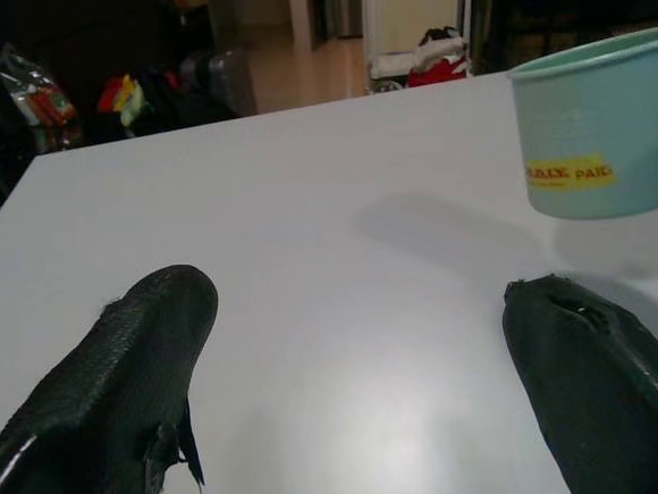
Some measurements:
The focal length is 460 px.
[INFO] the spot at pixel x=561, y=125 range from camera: 0.232 meters.
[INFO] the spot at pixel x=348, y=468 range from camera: 0.210 meters.
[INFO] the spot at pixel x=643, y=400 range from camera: 0.064 meters.
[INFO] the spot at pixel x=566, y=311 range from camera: 0.079 meters.
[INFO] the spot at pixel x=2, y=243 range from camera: 0.422 meters.
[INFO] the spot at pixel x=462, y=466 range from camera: 0.206 meters.
